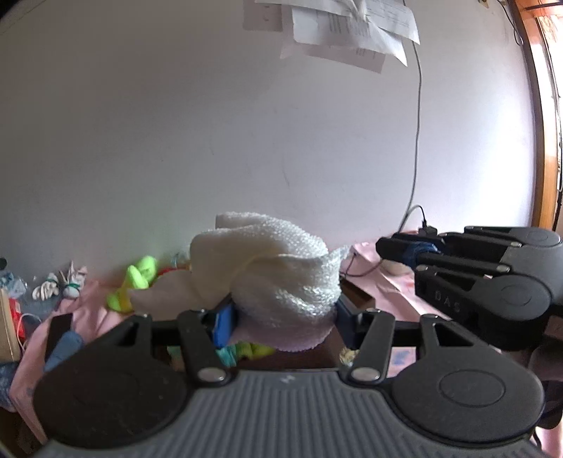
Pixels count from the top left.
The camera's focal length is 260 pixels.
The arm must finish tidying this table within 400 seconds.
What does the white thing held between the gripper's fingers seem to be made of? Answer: It seems to be made of soft, fluffy fabric.
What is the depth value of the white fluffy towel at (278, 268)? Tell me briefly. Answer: That's 4.5 inches.
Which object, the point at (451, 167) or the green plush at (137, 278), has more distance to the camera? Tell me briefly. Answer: Probably the point at (451, 167).
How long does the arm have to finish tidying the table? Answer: 400 seconds
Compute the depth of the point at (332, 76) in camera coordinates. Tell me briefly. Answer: It's 25.1 inches away.
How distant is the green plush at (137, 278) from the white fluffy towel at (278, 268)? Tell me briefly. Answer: ~21.6 inches
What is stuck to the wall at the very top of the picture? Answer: Sheets of white paper
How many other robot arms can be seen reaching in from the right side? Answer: There is one robot arm on the right.
